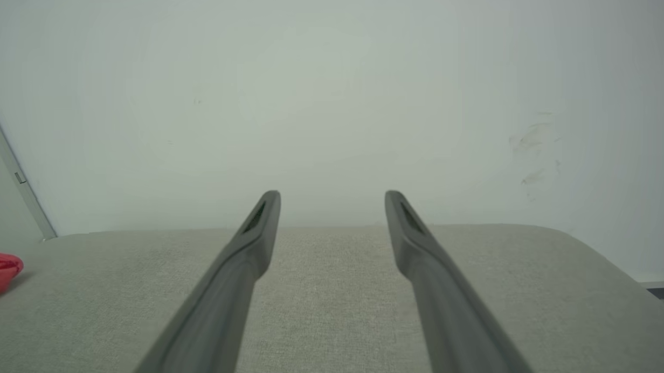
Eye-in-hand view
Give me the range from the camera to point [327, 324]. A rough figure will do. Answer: It's roughly 282 mm from the lens.
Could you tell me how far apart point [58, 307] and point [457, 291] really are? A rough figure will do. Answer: Straight line: 506 mm.
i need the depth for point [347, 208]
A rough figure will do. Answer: Roughly 656 mm.
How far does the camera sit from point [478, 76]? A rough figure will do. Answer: About 526 mm from the camera.
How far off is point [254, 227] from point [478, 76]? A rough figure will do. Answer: ~593 mm
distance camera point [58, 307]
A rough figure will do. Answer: It's 334 mm away.
